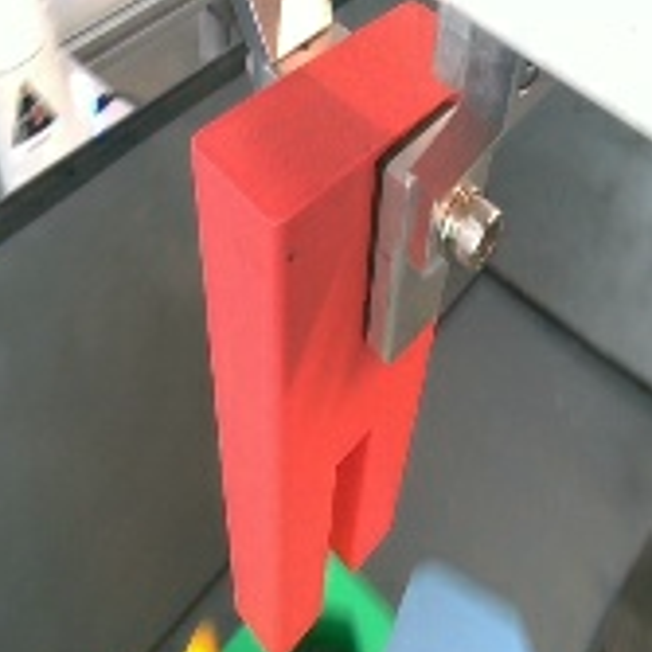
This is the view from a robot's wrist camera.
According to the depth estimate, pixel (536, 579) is 0.420 m from the camera.
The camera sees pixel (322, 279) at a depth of 0.127 m.
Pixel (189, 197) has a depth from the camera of 0.413 m.
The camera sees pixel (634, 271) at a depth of 0.513 m.
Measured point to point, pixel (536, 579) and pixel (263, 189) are 0.376 m apart.
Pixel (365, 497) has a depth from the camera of 0.213 m.
